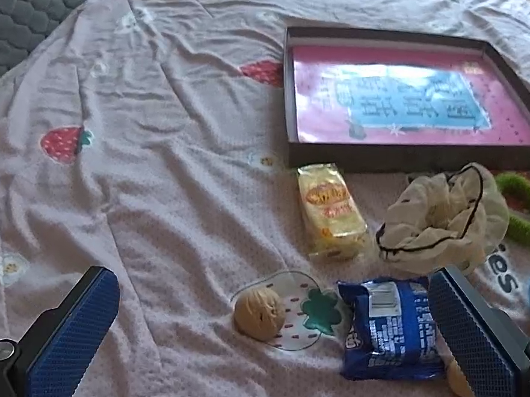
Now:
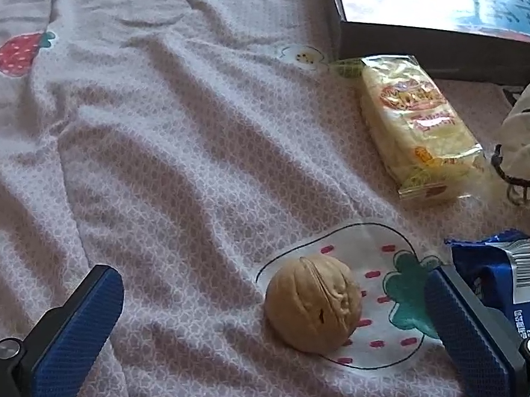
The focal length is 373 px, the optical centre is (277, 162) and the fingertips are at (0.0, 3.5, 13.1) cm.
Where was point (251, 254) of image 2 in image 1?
[227, 287]
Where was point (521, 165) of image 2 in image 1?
[392, 237]
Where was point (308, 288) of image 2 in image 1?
[253, 303]
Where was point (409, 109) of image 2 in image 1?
[323, 204]
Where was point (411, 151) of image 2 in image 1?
[320, 231]
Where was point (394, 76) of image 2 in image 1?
[318, 180]
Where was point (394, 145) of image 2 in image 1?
[312, 226]
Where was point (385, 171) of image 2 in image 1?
[308, 241]
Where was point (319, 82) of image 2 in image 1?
[274, 180]
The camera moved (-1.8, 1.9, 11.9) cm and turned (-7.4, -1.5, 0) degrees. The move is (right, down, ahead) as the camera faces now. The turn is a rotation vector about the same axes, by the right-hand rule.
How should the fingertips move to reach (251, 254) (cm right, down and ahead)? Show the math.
Match in image 1: (227, 287)
Lens distortion: too large to triangulate
Depth ≈ 13.7 cm
Right of the camera = (x - centre x) × depth / focal length = (251 - 277) × 13.7 / 373 = -1.0 cm
Down from the camera = (y - centre y) × depth / focal length = (254 - 162) × 13.7 / 373 = 3.4 cm
Offset = (right, down, depth) - fingertips = (-1.0, 3.4, 13.7) - (0.0, 3.5, 13.1) = (-1.0, -0.1, 0.6) cm
If I closed now, would that point be between the fingertips? maybe
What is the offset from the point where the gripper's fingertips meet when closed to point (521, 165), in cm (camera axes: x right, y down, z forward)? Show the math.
Match in image 1: (392, 237)
Lens distortion: too large to triangulate
Depth ≈ 13.6 cm
Right of the camera ≈ 10.5 cm
Down from the camera ≈ 0.1 cm
Offset = (right, down, depth) - fingertips = (10.5, 0.1, 13.6) - (0.0, 3.5, 13.1) = (10.5, -3.4, 0.5) cm
If I closed now, would that point be between the fingertips? no
